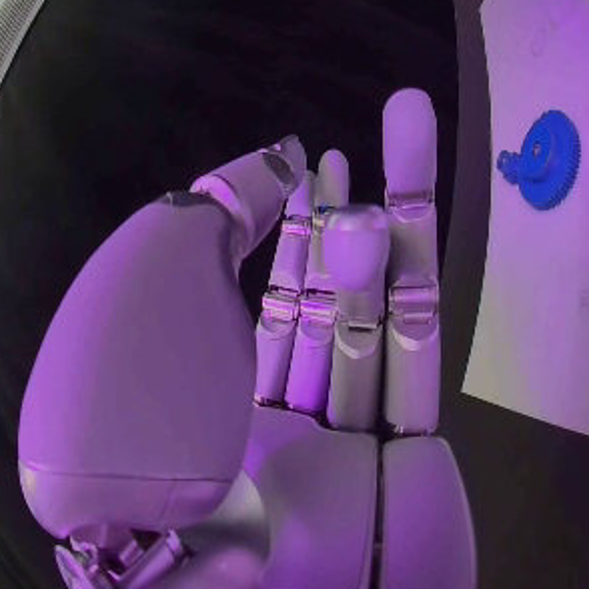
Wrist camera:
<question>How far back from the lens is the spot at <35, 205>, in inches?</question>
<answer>21.5 in</answer>
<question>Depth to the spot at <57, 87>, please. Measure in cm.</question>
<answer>56.0 cm</answer>
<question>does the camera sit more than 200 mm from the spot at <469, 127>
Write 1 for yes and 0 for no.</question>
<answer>1</answer>
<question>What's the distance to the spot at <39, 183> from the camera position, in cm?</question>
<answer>54.9 cm</answer>
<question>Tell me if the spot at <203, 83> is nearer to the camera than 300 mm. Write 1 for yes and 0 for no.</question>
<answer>0</answer>
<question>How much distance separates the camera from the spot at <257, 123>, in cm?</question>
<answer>55.1 cm</answer>
